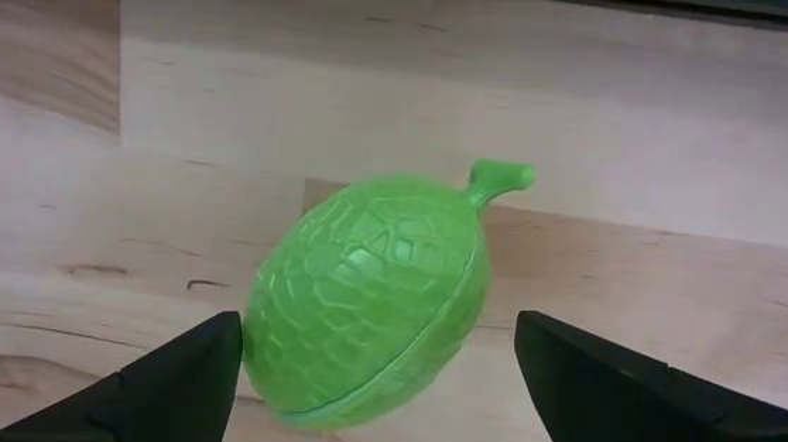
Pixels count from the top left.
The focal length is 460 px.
Compute the displacement from the fingertips to the green fruit at (373, 277) in the end-effector frame. (Unit: mm) Answer in a sentence.
=> The TCP reaches the green fruit at (373, 277) after a tool-frame translation of 5 millimetres left, 19 millimetres up and 11 millimetres back.
